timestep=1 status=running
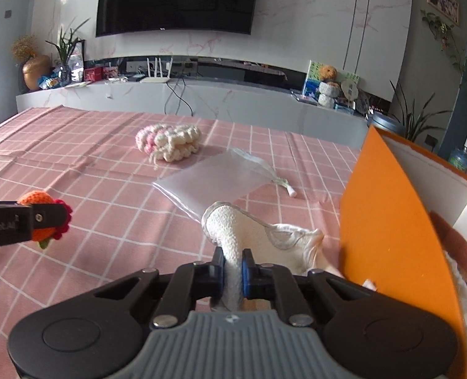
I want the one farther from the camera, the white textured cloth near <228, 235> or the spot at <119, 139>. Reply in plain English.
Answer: The spot at <119, 139> is the farther one.
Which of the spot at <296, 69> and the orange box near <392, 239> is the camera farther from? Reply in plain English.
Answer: The spot at <296, 69> lies farther out.
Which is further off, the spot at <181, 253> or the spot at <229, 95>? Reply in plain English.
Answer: The spot at <229, 95> is the more distant one.
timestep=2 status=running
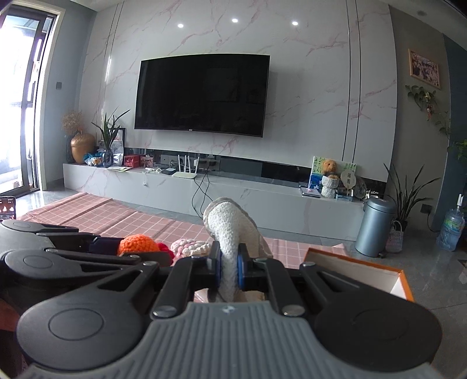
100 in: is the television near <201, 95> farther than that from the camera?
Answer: nope
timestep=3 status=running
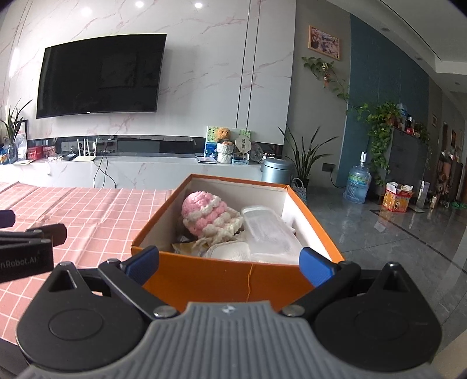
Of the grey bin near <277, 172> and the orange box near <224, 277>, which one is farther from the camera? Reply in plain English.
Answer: It would be the grey bin.
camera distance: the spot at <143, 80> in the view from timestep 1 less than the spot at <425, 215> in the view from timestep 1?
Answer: nope
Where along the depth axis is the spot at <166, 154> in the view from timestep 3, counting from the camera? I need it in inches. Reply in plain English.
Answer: It's about 72.1 in away.
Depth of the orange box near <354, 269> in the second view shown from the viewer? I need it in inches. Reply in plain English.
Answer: Its depth is about 14.1 in.
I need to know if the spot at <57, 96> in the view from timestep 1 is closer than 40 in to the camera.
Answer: nope
